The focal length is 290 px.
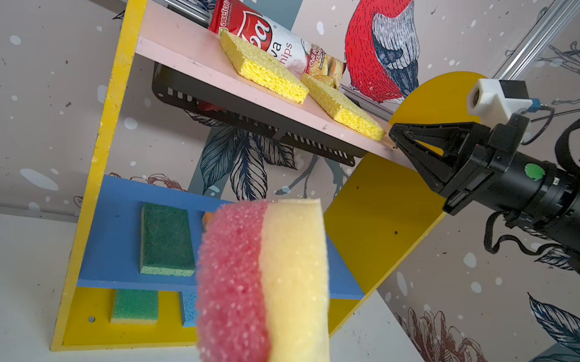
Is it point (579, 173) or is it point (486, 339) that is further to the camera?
point (486, 339)

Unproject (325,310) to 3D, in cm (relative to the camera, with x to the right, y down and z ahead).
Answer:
(0.8, 3.0, 7.2)

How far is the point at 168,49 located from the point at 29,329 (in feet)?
1.367

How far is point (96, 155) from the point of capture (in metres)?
0.230

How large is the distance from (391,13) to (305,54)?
0.265 m

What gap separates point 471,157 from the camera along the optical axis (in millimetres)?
279

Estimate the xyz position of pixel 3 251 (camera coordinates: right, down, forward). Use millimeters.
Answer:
(-461, 106, 402)

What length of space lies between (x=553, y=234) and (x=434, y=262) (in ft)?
2.019

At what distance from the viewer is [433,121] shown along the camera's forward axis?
1.800 feet

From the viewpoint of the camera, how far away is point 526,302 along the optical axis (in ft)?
2.294

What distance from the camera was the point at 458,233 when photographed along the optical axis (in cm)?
82.9

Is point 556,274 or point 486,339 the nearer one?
point 556,274

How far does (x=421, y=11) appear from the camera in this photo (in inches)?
25.12

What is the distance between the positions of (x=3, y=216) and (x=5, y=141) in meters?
0.124

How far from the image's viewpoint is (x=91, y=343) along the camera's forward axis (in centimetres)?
37.2

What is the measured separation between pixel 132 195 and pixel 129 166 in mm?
135

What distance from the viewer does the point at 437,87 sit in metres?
0.558

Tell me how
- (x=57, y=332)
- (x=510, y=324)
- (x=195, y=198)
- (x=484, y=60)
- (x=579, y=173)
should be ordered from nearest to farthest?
(x=579, y=173), (x=57, y=332), (x=195, y=198), (x=510, y=324), (x=484, y=60)

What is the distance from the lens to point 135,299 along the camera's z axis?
1.423 feet

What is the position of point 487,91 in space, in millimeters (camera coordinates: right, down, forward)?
(213, -92, 346)

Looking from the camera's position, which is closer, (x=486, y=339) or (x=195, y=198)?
(x=195, y=198)

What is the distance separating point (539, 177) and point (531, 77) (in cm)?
64.1

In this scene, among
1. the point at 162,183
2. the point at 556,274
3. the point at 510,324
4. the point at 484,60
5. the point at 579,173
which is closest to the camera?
the point at 579,173
